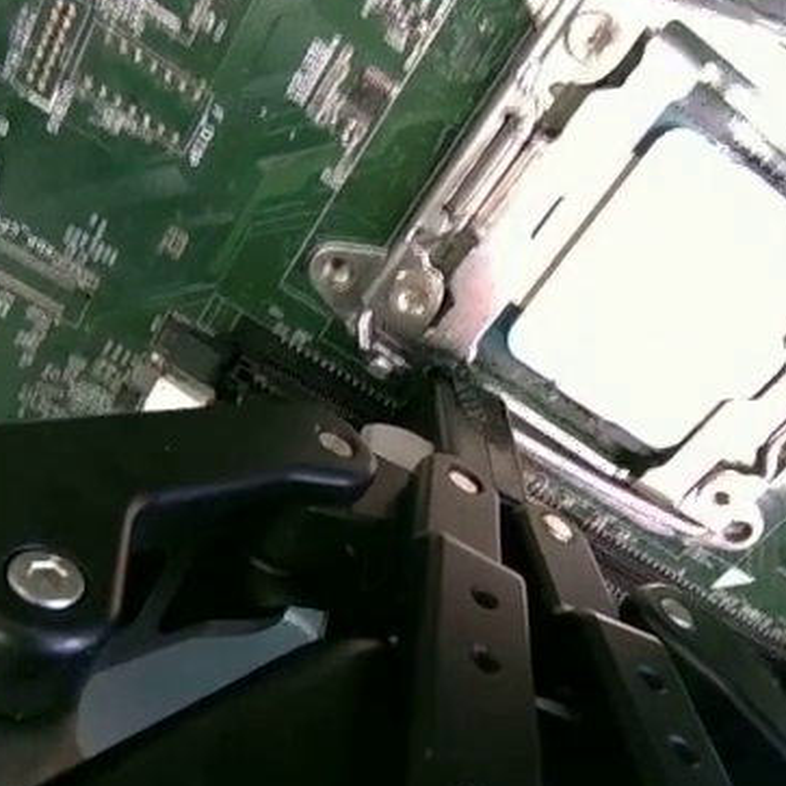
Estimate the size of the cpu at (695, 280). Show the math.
Real span ≈ 4.5 cm
Edge pixels: (595, 411), (769, 185)
Span in pixels = √((769 − 595)² + (411 − 185)²) = 285 px
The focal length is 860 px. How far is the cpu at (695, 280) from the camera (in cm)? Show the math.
Depth = focal length × real span ÷ span in pixels = 860 × 4.5 ÷ 285 = 13.6 cm
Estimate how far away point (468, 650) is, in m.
0.085
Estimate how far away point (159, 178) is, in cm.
14.1
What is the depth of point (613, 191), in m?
0.132
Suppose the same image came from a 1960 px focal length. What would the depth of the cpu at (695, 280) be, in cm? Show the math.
Depth = focal length × real span ÷ span in pixels = 1960 × 4.5 ÷ 285 = 30.9 cm
